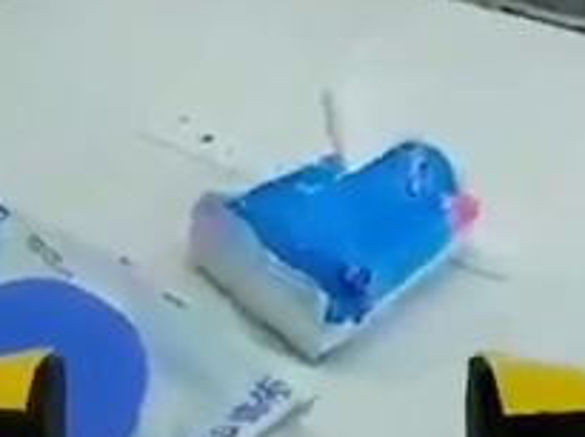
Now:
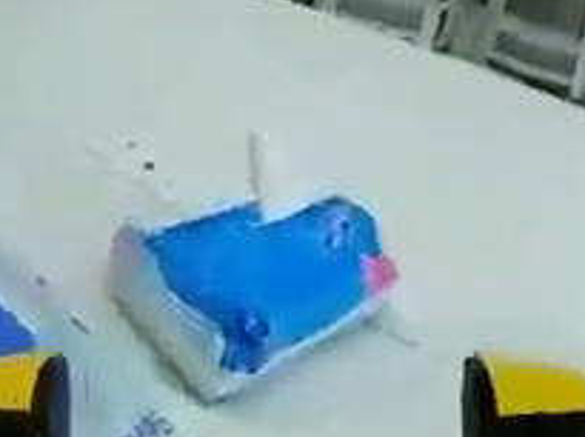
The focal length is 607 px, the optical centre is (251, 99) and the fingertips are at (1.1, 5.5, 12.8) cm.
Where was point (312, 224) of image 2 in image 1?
[391, 169]
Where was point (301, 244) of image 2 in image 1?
[383, 191]
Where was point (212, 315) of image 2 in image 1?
[312, 271]
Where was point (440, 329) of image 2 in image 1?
[526, 262]
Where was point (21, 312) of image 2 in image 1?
[109, 295]
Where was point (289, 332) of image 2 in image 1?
[386, 280]
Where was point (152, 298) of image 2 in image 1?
[245, 263]
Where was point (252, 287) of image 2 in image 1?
[347, 238]
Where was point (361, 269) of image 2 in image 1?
[444, 210]
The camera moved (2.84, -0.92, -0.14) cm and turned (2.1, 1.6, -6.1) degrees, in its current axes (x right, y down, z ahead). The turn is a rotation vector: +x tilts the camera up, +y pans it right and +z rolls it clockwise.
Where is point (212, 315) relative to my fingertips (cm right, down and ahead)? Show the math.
Match in image 1: (312, 271)
Lens distortion: small
With the camera's turn undone = (312, 271) rotated by (-2.1, -1.6, 6.1) degrees = (276, 300)
Shift in x = 276 - 212 = 64 px
Pixels from centre = 276 - 251 = 25 px
Depth = (focal length · move right - pixels from centre · move ahead) / shift = (607 · 2.84 - 25 · (-0.14)) / 64 = (1723.88 - (-3.5)) / 64 = 1727.38 / 64 = 27.0 cm
Right of the camera ≈ -1.8 cm
Down from the camera ≈ 10.0 cm
Offset = (right, down, depth) - fingertips = (-1.8, 10.0, 27.0) - (1.1, 5.5, 12.8) = (-2.9, 4.5, 14.2) cm
Between the fingers? no
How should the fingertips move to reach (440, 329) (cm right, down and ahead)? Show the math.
Match in image 1: (526, 262)
Lens distortion: too large to triangulate
Estimated depth ≈ 33.9 cm
Right of the camera ≈ 11.6 cm
Down from the camera ≈ 14.1 cm
Offset = (right, down, depth) - fingertips = (11.6, 14.1, 33.9) - (1.1, 5.5, 12.8) = (10.5, 8.6, 21.1) cm
Between the fingers? no
